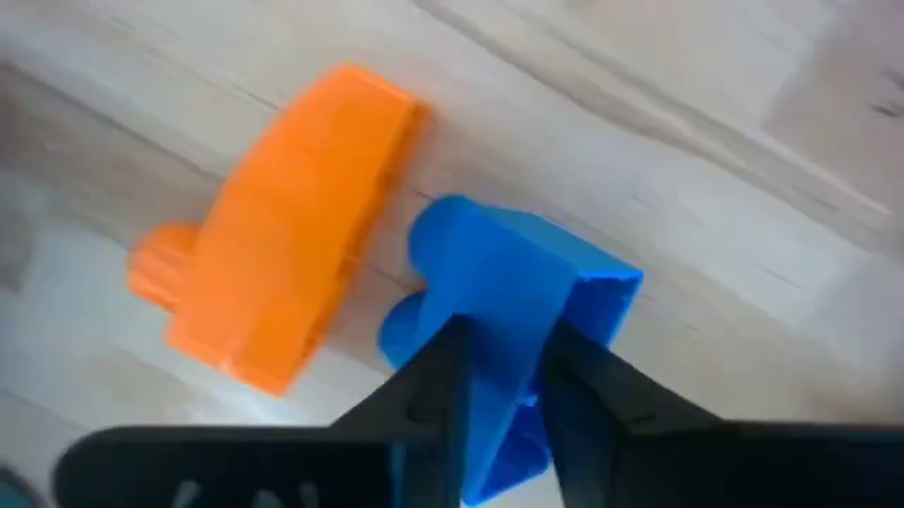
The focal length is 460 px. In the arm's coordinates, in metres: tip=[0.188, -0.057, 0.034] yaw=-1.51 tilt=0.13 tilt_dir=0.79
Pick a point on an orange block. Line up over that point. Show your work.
Orange block: pixel (283, 242)
Where the gripper would land: (502, 333)
Error right in the image ~ -0.056 m
Error up in the image ~ 0.020 m
Image right, in the arm's axes = (cos(yaw), sin(yaw)) = (cos(-1.51), sin(-1.51)) = (0.061, -0.998)
Image up, in the arm's axes = (-sin(yaw), cos(yaw)) = (0.998, 0.061)
Move = error right * image right + error up * image up = -0.056 * (0.061, -0.998) + 0.020 * (0.998, 0.061) = (0.017, 0.057) m
Goal = tip + move = (0.188, -0.057) + (0.017, 0.057) = (0.205, 0.000) m
Distance to move = sqrt(0.017**2 + 0.057**2) = 0.059 m
Lined up already (within 0.02 m)? 0.059 >= 0.02, so no
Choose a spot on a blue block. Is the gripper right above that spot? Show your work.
Blue block: pixel (526, 288)
Where the gripper would land: (502, 333)
Error right in the image ~ 0.005 m
Error up in the image ~ 0.016 m
Image right, in the arm's axes = (cos(yaw), sin(yaw)) = (cos(-1.51), sin(-1.51)) = (0.061, -0.998)
Image up, in the arm's axes = (-sin(yaw), cos(yaw)) = (0.998, 0.061)
Move = error right * image right + error up * image up = 0.005 * (0.061, -0.998) + 0.016 * (0.998, 0.061) = (0.016, -0.004) m
Goal = tip + move = (0.188, -0.057) + (0.016, -0.004) = (0.204, -0.061) m
Distance to move = sqrt(0.016**2 + (-0.004)**2) = 0.016 m
Lined up (within 0.02 m)? 0.016 < 0.02, so yes
